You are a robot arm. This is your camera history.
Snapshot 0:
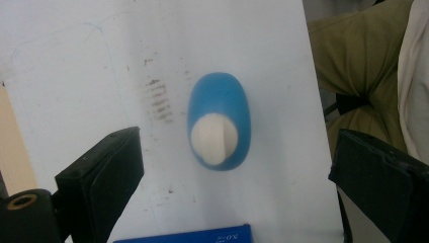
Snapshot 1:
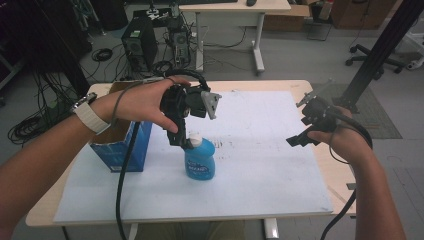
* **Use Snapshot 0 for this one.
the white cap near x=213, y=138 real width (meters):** 0.032
